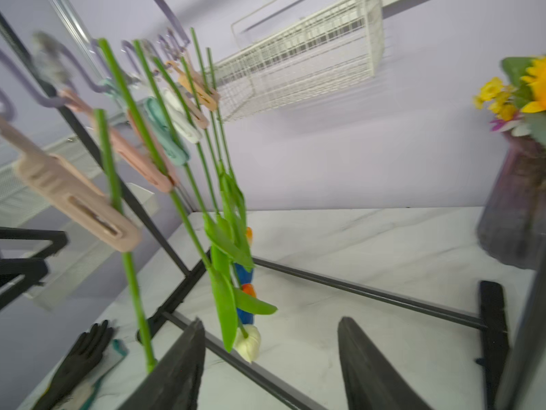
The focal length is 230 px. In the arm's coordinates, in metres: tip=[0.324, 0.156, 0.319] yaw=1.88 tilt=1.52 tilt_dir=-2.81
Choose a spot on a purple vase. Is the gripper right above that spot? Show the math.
Purple vase: pixel (513, 228)
Spot straight below the gripper: below the picture
Gap right in the picture ~ 0.293 m
Gap up in the picture ~ 0.220 m
Picture right, in the arm's axes = (cos(yaw), sin(yaw)) = (cos(1.88), sin(1.88)) = (-0.304, 0.953)
Picture up, in the arm's axes = (-sin(yaw), cos(yaw)) = (-0.953, -0.304)
Move = gap right * picture right + gap up * picture up = 0.293 * (-0.304, 0.953) + 0.220 * (-0.953, -0.304) = (-0.299, 0.212) m
New position = tip + move = (0.324, 0.156) + (-0.299, 0.212) = (0.025, 0.368) m
Distance to move = sqrt((-0.299)**2 + 0.212**2) = 0.367 m
Lined up (within 0.02 m)? 0.367 >= 0.02, so no
